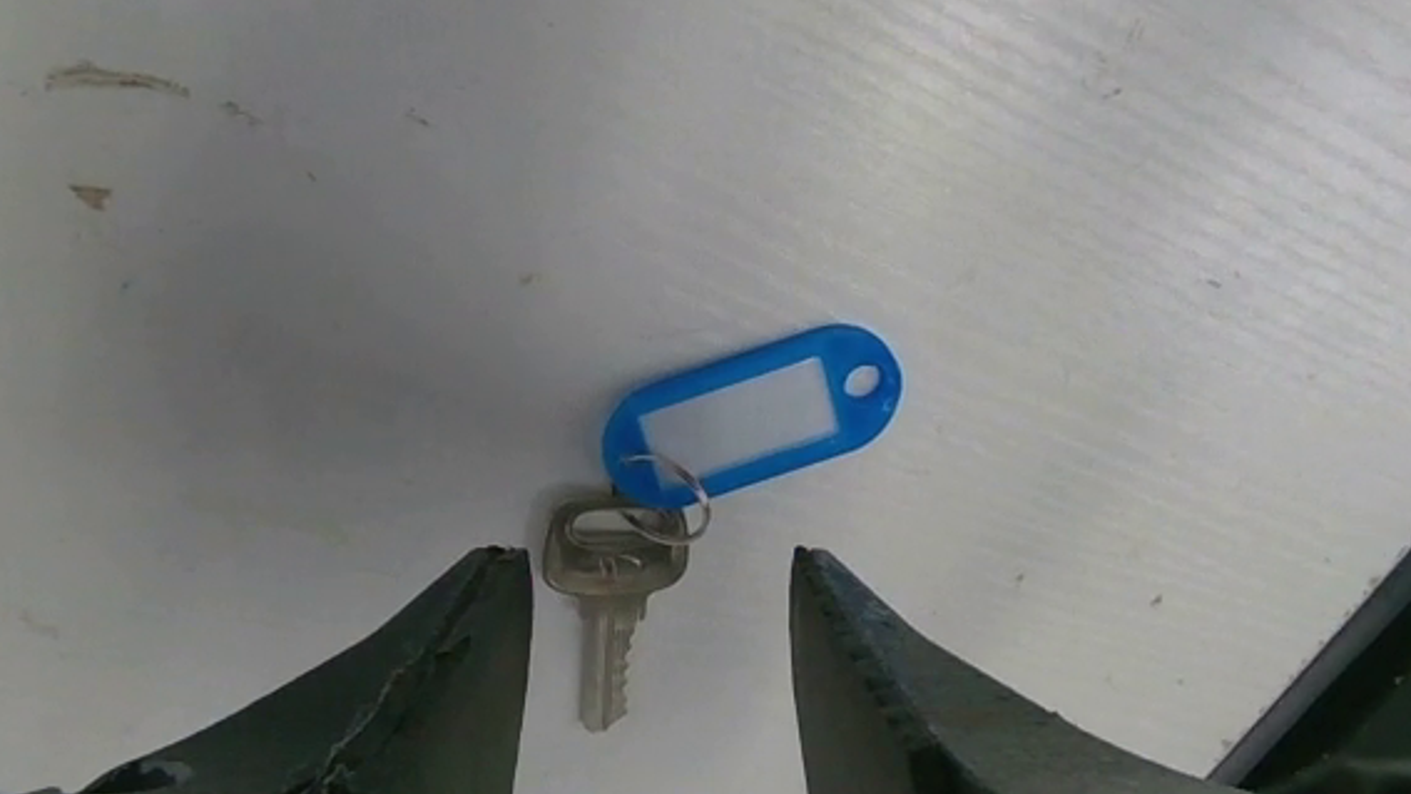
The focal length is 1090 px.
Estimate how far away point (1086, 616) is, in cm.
20.4
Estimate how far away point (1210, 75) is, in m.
0.153
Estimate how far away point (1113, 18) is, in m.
0.148
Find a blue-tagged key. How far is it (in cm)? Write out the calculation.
Location: (775, 409)
Edges: (605, 464), (898, 369)
Size in the image = √((898 - 605)² + (464 - 369)²) = 308 px
Physical size ≈ 4.9 cm
Distance = focal length × physical size / size in the image = 1090 × 4.9 / 308 = 17.3 cm
